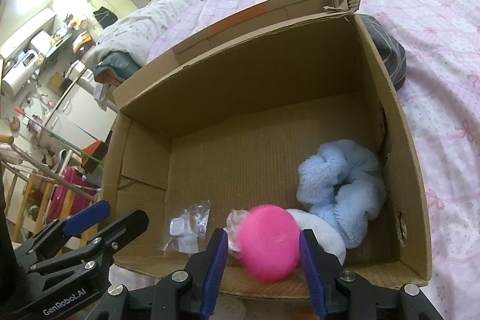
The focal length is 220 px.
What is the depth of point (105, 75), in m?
0.407
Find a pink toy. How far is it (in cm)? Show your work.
Position in the image: (268, 234)
Edges: (264, 205), (275, 281)
Size in the image = sqrt((275 - 264)**2 + (281 - 205)**2) = 77 px
True size ~ 4.4 cm
Distance = focal length * true size / size in the image = 220 * 4.4 / 77 = 12.6 cm
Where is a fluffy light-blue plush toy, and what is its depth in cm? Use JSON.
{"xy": [341, 188], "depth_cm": 16.1}
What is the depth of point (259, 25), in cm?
28.0
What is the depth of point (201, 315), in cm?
6.3
